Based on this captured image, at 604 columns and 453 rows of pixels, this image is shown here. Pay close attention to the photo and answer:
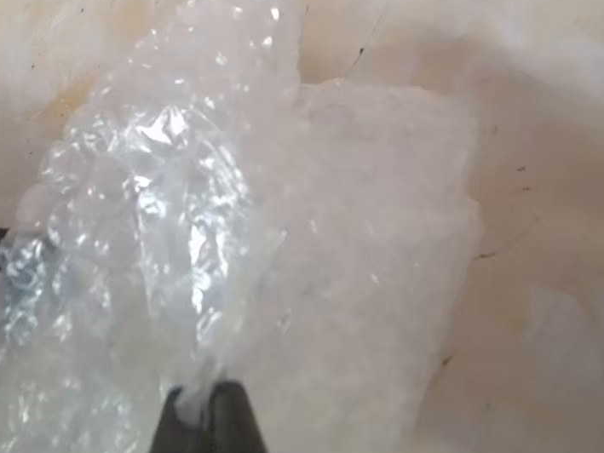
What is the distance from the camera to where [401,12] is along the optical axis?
19.0 cm

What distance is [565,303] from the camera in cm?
15.7

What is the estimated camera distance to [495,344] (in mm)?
164

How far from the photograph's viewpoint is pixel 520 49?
17.0cm

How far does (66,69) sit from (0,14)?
0.103m

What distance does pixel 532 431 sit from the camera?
0.158 meters

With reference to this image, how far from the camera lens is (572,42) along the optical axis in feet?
0.537

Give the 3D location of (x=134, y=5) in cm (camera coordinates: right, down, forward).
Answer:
(-8.5, -10.4, 26.7)

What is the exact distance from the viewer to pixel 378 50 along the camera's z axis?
0.630 ft

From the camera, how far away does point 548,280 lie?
0.160 m

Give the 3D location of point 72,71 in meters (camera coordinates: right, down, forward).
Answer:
(-0.122, -0.076, 0.281)

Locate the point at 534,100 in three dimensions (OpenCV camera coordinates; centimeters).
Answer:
(6.2, -3.3, 16.6)

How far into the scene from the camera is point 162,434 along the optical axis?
8.6 cm
